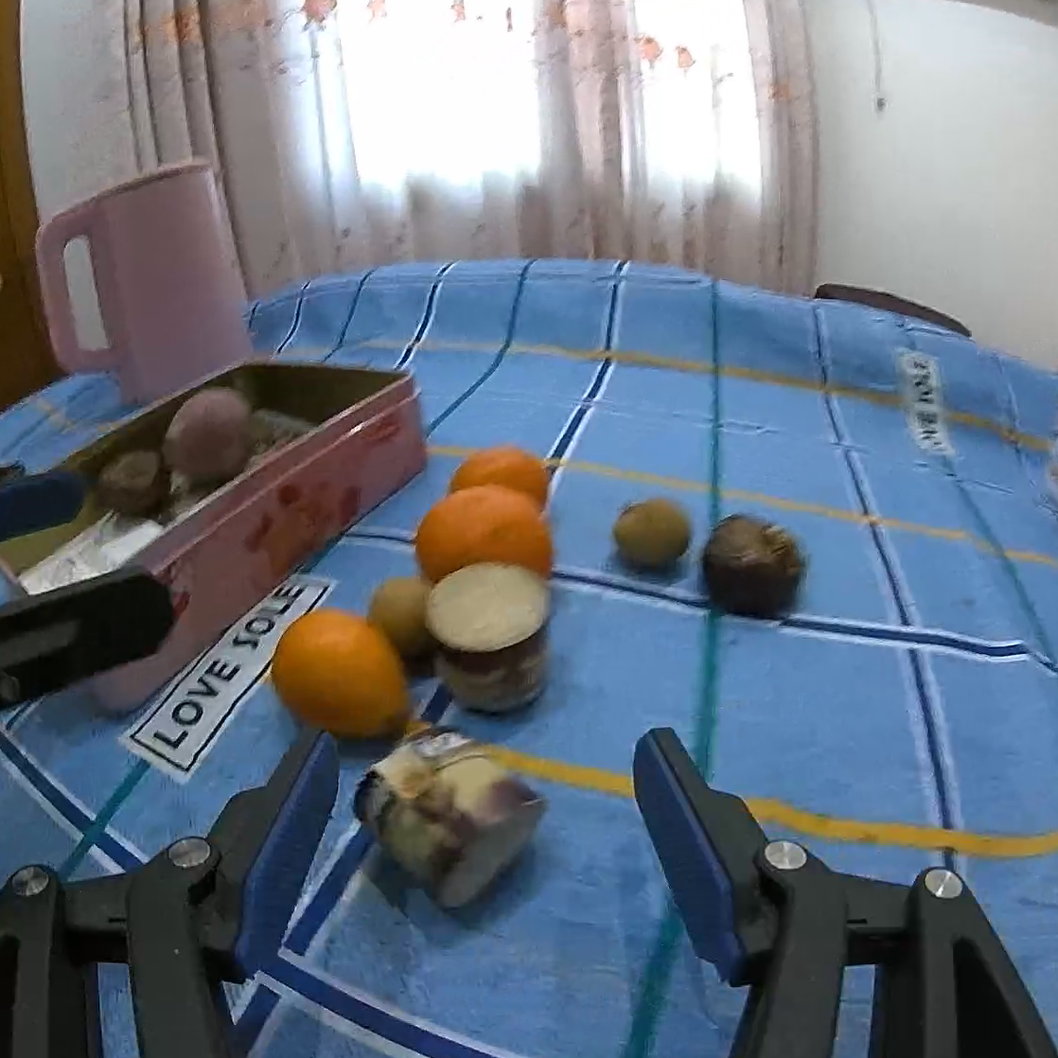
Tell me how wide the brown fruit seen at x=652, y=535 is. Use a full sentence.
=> To grasp the brown fruit seen at x=652, y=535, the gripper must open about 2.9 centimeters.
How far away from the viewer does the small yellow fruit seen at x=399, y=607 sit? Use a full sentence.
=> The distance between the lens and the small yellow fruit seen at x=399, y=607 is 17.2 centimeters.
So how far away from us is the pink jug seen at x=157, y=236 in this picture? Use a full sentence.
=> The pink jug seen at x=157, y=236 appears at a camera distance of 37.1 centimeters.
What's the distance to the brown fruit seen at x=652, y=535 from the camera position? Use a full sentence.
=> The brown fruit seen at x=652, y=535 has a depth from the camera of 20.2 centimeters.
